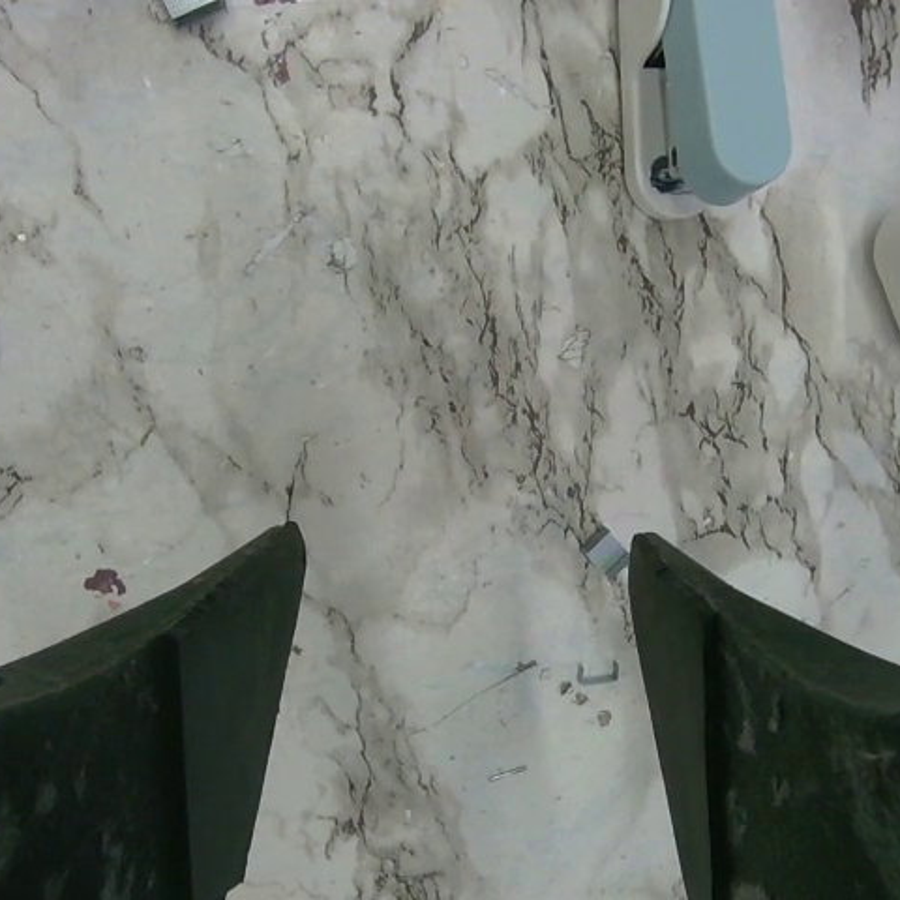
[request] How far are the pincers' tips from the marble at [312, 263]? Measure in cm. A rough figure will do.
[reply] approximately 9 centimeters
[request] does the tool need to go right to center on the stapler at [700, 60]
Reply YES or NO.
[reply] YES
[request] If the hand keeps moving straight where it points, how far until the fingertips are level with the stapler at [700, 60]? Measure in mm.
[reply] approximately 93 millimeters
